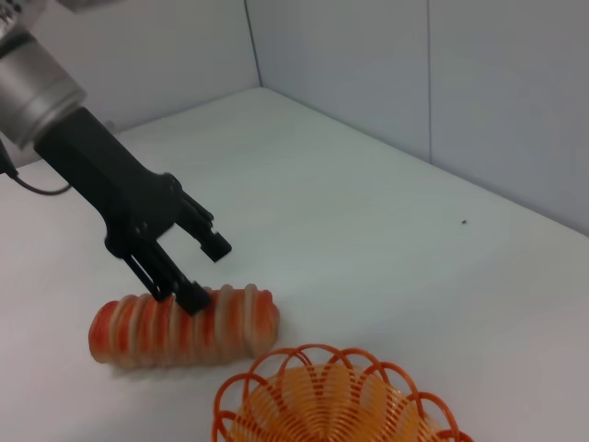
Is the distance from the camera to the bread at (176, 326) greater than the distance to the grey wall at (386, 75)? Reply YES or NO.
NO
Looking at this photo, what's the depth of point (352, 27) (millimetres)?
About 719 mm.
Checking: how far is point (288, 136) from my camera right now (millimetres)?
About 817 mm.
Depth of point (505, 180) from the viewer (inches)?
Point (505, 180) sits about 23.0 in away.
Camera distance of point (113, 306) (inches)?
Looks like 18.9 in.
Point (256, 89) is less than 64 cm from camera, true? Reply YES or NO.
NO
